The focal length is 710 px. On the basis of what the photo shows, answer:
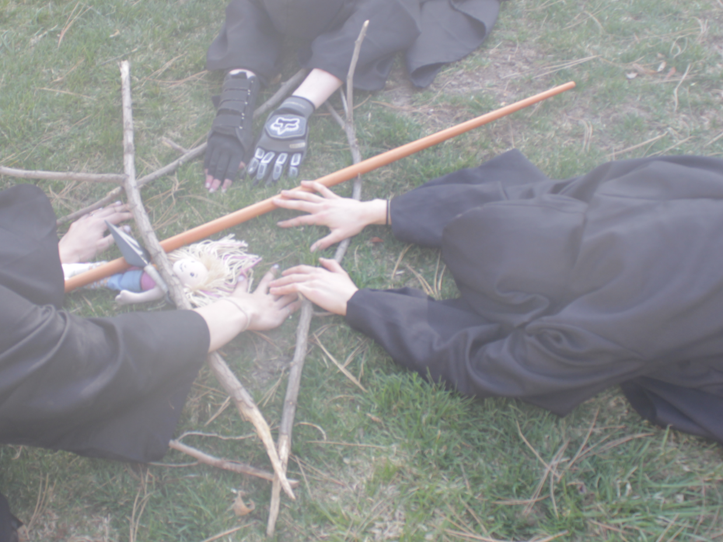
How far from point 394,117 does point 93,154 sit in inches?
56.1

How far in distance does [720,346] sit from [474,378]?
2.21 feet

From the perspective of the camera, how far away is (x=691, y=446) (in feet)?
7.93

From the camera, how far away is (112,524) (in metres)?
2.18

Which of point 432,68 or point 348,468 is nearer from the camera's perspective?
point 348,468

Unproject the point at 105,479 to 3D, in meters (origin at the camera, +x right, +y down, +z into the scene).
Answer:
(-0.83, 0.67, 2.24)

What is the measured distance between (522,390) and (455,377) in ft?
0.72

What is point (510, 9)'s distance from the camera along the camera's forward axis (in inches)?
156

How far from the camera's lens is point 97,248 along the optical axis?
2.72m

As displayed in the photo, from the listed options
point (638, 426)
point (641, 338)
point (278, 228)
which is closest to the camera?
point (641, 338)

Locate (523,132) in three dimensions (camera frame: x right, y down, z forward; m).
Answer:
(0.73, -0.64, 3.34)

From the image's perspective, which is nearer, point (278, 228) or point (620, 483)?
point (620, 483)

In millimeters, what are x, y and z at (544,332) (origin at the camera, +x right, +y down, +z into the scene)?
(515, 171, 2149)

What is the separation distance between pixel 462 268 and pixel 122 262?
1244 millimetres

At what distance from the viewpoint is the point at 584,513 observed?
2.26 metres

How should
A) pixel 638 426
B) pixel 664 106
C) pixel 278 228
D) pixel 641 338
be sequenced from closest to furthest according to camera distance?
1. pixel 641 338
2. pixel 638 426
3. pixel 278 228
4. pixel 664 106

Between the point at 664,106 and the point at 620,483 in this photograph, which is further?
the point at 664,106

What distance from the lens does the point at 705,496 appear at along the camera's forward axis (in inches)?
91.9

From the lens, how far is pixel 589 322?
2088 mm

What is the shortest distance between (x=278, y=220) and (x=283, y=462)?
1.09 metres

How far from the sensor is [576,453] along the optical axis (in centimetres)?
237

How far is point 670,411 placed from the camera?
7.90ft

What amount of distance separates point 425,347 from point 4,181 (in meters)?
1.99
